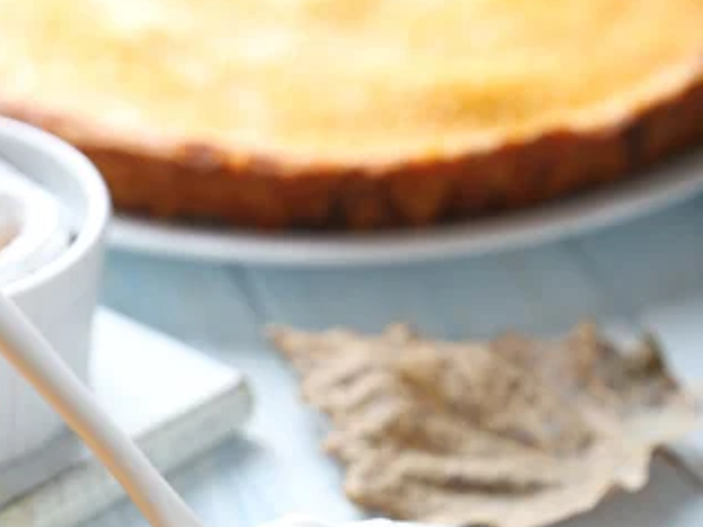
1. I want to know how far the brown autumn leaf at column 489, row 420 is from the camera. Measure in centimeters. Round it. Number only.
70
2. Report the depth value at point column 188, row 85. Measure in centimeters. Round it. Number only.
79
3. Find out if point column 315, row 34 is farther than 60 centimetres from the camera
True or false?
true
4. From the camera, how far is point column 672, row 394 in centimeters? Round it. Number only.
71
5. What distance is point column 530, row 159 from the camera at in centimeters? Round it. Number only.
76
